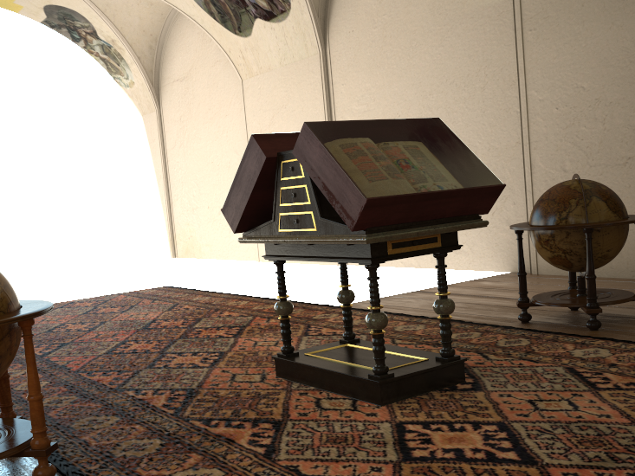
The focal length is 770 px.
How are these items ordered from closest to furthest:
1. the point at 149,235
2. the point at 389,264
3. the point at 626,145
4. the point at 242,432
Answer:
the point at 242,432
the point at 626,145
the point at 389,264
the point at 149,235

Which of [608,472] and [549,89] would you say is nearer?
[608,472]

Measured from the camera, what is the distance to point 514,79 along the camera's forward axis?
11.5 m

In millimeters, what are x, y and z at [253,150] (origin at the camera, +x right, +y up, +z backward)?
(-480, 656, -5740)

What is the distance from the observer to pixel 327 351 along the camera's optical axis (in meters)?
6.22

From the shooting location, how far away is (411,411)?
16.4ft

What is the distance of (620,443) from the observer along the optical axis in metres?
4.12

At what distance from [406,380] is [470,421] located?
0.69 metres

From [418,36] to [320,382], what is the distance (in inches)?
342

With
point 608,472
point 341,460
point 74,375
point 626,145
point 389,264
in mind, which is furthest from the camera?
point 389,264

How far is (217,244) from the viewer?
19599mm

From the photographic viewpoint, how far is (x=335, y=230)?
5178 mm

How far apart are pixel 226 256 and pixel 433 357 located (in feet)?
45.8

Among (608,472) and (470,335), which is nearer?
(608,472)

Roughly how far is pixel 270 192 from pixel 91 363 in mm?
2864

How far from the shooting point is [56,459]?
4548 mm

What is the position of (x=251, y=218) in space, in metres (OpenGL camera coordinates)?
(-0.52, 0.15, -6.08)

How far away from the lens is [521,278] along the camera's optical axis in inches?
306

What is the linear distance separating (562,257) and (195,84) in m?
14.0

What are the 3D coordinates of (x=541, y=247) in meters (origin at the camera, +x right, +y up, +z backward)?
(2.16, -0.09, -7.57)

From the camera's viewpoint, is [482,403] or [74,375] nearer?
[482,403]

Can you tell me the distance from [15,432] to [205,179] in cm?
1556

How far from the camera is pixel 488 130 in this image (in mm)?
12015
